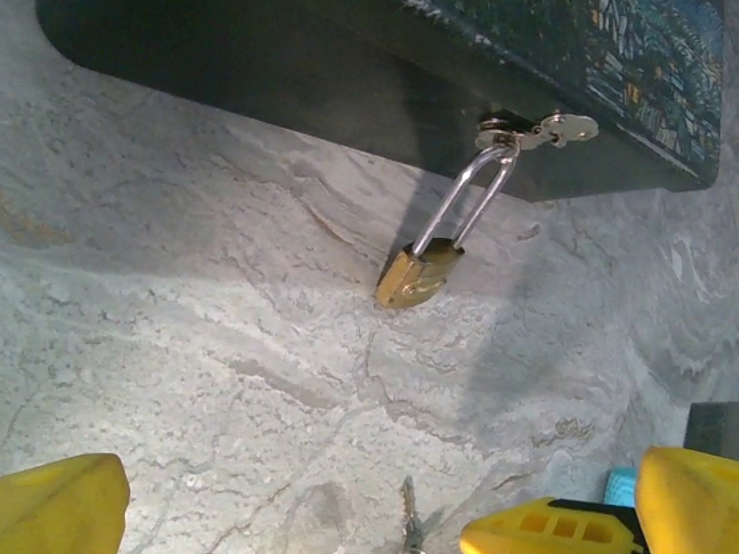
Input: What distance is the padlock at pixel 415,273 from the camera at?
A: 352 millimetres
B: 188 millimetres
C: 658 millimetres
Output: B: 188 millimetres
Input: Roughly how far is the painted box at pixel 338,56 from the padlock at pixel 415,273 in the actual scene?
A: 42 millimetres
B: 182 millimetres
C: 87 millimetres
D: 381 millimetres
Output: C: 87 millimetres
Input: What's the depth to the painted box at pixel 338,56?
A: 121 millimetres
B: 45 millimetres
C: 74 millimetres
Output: A: 121 millimetres
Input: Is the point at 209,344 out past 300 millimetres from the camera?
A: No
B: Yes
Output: A: No
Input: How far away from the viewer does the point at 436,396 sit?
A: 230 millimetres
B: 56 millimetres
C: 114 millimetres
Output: A: 230 millimetres
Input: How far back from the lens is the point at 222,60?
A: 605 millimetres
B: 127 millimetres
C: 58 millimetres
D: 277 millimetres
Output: B: 127 millimetres
